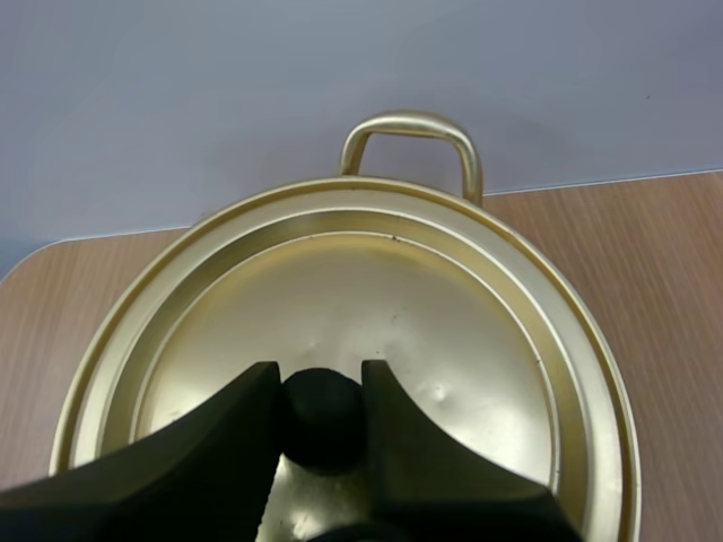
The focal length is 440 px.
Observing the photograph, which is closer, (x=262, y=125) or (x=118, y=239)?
(x=262, y=125)

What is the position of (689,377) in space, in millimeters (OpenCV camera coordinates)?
(137, 46, 186)

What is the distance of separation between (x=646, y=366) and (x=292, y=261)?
0.522 feet

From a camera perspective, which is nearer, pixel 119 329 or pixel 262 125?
pixel 119 329

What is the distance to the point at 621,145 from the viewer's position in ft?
0.673

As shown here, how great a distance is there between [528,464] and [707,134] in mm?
178

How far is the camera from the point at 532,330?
132 millimetres

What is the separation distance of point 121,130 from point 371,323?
14.0cm

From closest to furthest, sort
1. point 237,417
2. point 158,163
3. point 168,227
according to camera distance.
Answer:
point 237,417
point 158,163
point 168,227

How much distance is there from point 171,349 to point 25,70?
115mm

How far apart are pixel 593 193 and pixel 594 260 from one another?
1.50 inches

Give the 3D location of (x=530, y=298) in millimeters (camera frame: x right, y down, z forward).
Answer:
(49, 9, 133)

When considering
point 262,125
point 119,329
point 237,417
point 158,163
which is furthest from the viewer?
point 158,163

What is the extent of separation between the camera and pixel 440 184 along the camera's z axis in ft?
0.762

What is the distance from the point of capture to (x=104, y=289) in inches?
10.35

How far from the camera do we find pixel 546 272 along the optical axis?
0.436 ft

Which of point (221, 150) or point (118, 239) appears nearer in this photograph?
point (221, 150)

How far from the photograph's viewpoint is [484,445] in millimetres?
128

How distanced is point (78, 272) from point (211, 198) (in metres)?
0.108

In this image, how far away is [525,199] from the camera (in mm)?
233

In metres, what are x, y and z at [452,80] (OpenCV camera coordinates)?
(0.032, -0.073, 0.168)

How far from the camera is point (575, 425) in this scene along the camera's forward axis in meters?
0.120

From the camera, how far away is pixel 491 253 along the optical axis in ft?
0.451
